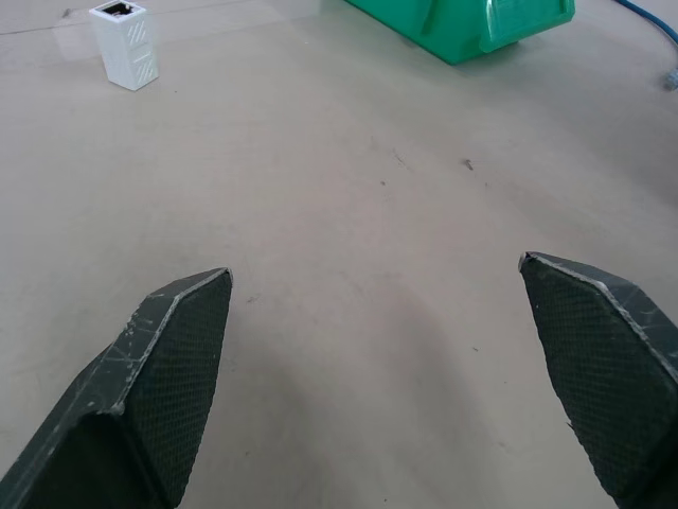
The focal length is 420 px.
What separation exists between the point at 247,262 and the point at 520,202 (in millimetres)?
137

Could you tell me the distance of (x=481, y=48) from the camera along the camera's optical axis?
0.262 metres

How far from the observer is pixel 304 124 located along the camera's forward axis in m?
0.218

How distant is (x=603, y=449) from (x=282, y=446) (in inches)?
3.03

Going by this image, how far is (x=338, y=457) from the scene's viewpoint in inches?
4.53

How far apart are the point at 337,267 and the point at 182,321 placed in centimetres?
9.0

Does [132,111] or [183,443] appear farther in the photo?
[132,111]

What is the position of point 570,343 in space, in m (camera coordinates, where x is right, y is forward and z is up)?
(0.044, 0.080, -0.017)

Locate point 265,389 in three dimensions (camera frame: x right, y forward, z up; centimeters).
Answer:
(-2.2, 12.3, -3.9)

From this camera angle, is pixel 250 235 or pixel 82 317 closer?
pixel 82 317

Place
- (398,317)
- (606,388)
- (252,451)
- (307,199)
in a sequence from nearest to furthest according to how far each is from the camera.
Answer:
(606,388) < (252,451) < (398,317) < (307,199)

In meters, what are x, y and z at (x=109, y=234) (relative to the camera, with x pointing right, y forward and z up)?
(-0.084, 0.152, 0.008)

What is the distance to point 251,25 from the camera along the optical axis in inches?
11.27

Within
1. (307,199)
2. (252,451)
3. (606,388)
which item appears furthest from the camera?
(307,199)

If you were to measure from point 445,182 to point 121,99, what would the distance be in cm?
16.9

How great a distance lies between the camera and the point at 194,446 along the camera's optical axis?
0.076 m

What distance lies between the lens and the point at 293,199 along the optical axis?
179mm

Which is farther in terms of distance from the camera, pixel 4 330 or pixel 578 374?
pixel 4 330

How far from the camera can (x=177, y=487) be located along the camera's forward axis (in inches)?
2.68

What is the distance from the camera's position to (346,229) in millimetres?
173

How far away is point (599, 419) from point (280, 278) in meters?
0.106

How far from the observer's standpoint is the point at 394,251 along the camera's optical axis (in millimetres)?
169
